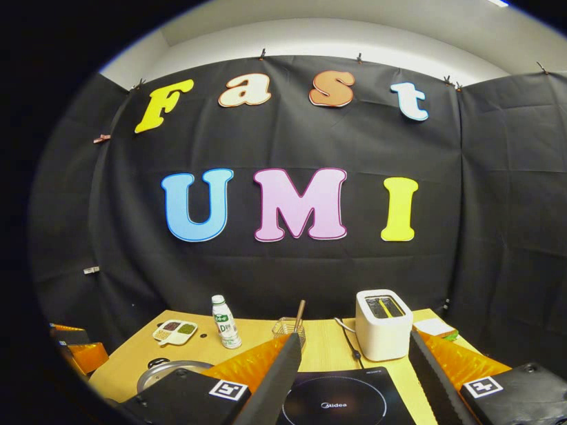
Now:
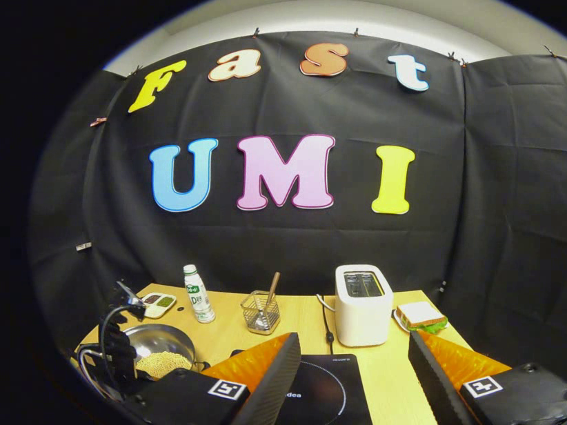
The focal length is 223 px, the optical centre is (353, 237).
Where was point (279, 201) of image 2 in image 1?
[296, 233]
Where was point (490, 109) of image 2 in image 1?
[484, 135]
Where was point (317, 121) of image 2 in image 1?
[328, 154]
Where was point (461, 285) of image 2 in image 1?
[464, 301]
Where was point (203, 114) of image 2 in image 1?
[216, 143]
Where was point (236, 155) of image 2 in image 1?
[253, 187]
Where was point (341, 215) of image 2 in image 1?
[353, 244]
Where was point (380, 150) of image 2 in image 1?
[387, 182]
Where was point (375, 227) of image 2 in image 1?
[384, 254]
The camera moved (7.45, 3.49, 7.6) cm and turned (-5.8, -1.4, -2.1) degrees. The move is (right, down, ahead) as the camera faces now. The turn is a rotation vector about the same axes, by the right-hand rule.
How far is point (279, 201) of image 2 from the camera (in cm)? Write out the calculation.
Same point in image 1: (296, 233)
Lens distortion: too large to triangulate
Depth by eye ≈ 81.4 cm
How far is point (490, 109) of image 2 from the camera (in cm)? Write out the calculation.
Same point in image 1: (484, 135)
Lens distortion: too large to triangulate
Depth by eye ≈ 76.2 cm
